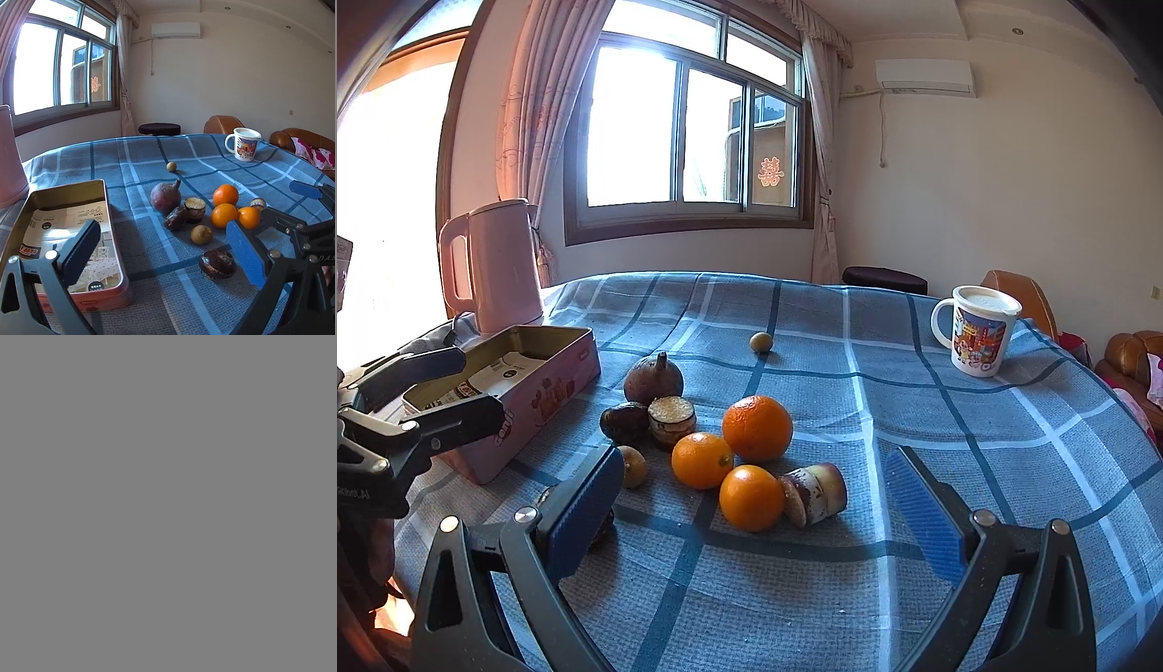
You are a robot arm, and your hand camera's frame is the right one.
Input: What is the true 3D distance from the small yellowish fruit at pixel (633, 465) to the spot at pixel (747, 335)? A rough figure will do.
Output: roughly 268 mm
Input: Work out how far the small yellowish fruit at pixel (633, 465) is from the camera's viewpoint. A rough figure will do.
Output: roughly 179 mm
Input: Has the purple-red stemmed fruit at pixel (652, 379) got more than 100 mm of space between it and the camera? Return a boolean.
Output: true
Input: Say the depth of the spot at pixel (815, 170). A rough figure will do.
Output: roughly 2114 mm
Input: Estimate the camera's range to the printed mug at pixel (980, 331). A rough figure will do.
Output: roughly 306 mm
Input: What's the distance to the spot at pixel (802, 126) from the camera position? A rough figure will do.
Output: roughly 1934 mm
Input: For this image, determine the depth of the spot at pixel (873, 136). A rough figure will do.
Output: roughly 1977 mm
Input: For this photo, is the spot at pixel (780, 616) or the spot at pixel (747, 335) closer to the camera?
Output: the spot at pixel (780, 616)
